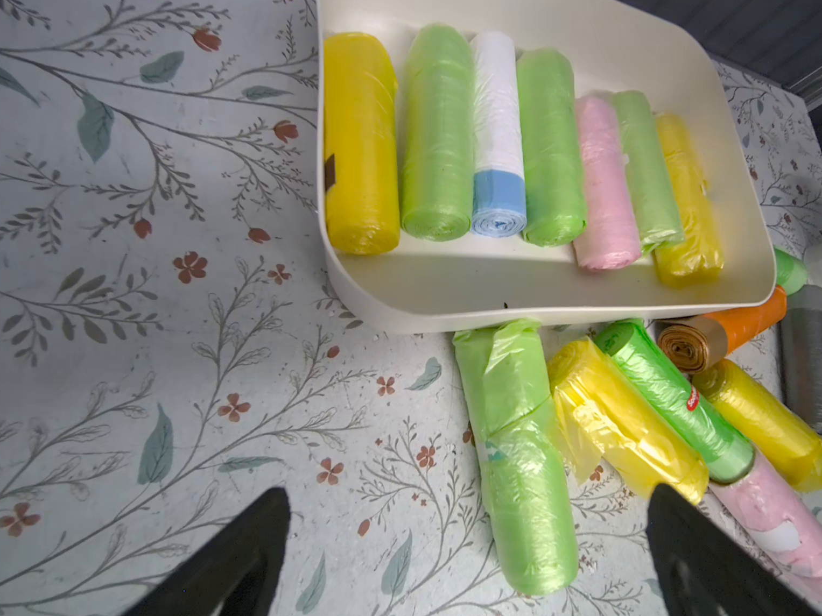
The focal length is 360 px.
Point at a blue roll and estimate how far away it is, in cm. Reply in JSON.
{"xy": [500, 197], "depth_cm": 24.9}
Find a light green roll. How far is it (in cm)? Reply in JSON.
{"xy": [654, 204], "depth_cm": 30.4}
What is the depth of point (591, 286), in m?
0.316
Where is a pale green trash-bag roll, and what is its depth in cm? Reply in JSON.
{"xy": [500, 356], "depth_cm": 22.6}
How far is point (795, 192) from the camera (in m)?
0.515
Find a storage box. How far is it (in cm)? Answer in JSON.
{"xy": [468, 282], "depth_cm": 27.1}
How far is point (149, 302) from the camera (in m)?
0.196
